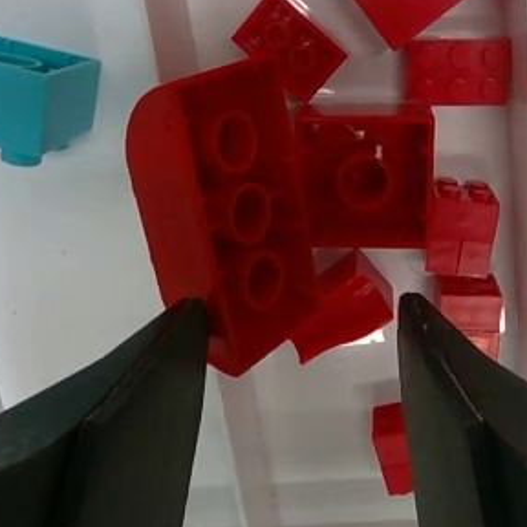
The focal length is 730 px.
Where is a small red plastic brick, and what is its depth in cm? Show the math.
Pixel: (277, 30)
Edges: (255, 9), (326, 78)
Size in the image = sqrt((326 - 255)^2 + (78 - 9)^2) = 99 px
True size: about 2.4 cm
Depth = focal length * true size / size in the image = 730 * 2.4 / 99 = 17.7 cm
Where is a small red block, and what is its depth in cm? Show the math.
Pixel: (354, 290)
Edges: (321, 275), (353, 339)
Size in the image = sqrt((353 - 321)^2 + (339 - 275)^2) = 72 px
True size: about 1.9 cm
Depth = focal length * true size / size in the image = 730 * 1.9 / 72 = 19.3 cm
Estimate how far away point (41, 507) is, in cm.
6.5
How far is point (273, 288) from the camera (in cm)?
14.1
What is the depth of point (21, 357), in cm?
22.0
